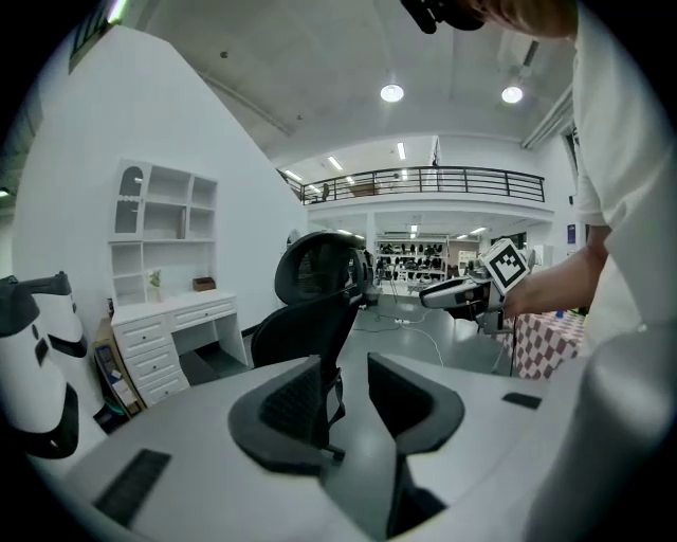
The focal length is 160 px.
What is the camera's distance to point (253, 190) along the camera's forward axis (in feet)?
6.160

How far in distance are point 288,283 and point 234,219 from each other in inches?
73.72

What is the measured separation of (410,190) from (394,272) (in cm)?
255.8

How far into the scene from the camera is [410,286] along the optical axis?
462.8 cm

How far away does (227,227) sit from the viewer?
1574mm

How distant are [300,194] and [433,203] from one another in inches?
173.51

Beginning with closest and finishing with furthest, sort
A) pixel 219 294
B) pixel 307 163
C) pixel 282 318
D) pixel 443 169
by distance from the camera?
1. pixel 282 318
2. pixel 219 294
3. pixel 443 169
4. pixel 307 163

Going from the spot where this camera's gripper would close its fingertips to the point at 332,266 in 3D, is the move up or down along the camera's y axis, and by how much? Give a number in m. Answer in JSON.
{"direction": "up", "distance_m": 0.069}

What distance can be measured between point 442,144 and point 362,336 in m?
5.641

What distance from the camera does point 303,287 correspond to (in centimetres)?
35.0

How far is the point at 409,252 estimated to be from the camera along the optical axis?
15.201 feet

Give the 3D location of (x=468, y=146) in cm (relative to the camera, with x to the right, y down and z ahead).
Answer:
(372.8, -368.2, 316.7)

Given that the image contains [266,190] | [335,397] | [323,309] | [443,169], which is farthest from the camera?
[443,169]

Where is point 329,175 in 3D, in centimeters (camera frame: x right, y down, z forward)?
(-53.6, -482.7, 718.3)

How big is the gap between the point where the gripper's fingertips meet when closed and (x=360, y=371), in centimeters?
164.3

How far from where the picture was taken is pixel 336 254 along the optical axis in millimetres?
405

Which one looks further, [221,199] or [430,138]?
[430,138]

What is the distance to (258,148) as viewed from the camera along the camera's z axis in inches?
73.81

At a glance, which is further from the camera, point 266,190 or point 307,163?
point 307,163

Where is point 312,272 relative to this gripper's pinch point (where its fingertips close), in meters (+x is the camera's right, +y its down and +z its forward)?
(-0.073, -0.053, 0.260)

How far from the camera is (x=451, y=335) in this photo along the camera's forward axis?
6.597 feet

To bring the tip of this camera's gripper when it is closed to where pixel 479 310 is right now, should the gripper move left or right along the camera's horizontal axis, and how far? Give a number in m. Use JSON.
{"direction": "right", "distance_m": 0.255}

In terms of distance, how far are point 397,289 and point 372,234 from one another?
6.035ft

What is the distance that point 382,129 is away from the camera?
13.151ft

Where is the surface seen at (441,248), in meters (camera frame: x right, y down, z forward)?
(2.977, -0.714, 4.213)

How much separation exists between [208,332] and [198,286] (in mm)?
638

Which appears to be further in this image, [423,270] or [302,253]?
[423,270]
